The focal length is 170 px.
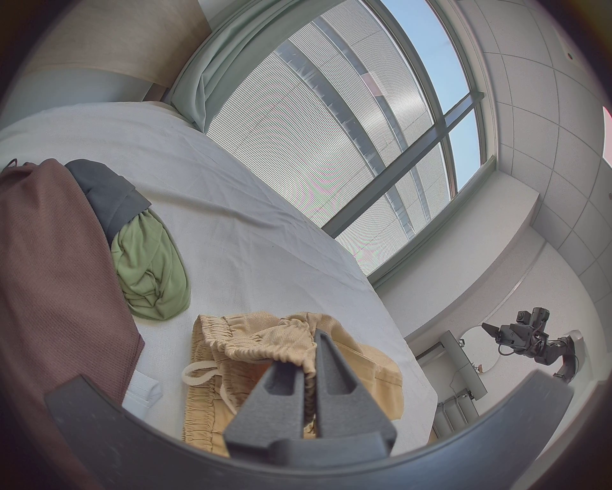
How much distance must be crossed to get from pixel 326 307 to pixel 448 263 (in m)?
2.006

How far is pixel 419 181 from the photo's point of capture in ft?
4.769

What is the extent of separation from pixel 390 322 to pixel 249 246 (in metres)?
1.043

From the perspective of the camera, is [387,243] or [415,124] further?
[387,243]

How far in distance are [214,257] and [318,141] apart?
44.15 inches

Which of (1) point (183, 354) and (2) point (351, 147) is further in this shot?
(2) point (351, 147)

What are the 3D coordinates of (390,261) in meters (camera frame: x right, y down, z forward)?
(1.069, 0.195, 1.936)

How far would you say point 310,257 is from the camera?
680 millimetres

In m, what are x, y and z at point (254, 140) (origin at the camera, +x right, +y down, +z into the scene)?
(-0.330, -0.674, 0.927)

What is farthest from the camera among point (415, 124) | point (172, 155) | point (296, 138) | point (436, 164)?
point (436, 164)

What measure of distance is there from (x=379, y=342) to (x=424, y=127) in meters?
1.880

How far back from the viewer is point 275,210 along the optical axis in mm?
763

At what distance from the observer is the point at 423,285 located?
171.6 cm

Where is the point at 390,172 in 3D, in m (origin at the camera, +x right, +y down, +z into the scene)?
(0.779, -0.668, 1.334)

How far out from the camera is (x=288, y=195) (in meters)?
1.268

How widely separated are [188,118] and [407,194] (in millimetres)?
1901

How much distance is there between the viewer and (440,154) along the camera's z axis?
134.6 cm

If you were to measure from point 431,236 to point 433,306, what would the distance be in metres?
0.874

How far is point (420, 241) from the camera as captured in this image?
181.6 cm

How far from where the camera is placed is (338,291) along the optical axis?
653mm

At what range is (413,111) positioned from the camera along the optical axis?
3.491 feet

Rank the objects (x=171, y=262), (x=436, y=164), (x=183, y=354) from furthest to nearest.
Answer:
(x=436, y=164), (x=171, y=262), (x=183, y=354)
